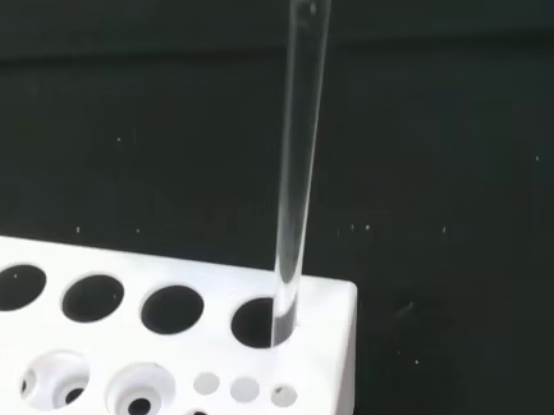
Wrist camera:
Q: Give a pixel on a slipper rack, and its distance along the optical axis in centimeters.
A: not in the image
Q: Locate a rack with one point.
A: x=101, y=378
Q: From this vantage point, how far off is pixel x=58, y=229?
A: about 40.4 cm
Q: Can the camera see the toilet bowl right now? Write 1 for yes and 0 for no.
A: 0
Q: Please determine whether the rod is closer to the camera than pixel x=266, y=80. Write 1 for yes and 0 for no.
A: 1
Q: What's the z-distance of pixel x=8, y=123 from the camera?
A: about 46.0 cm
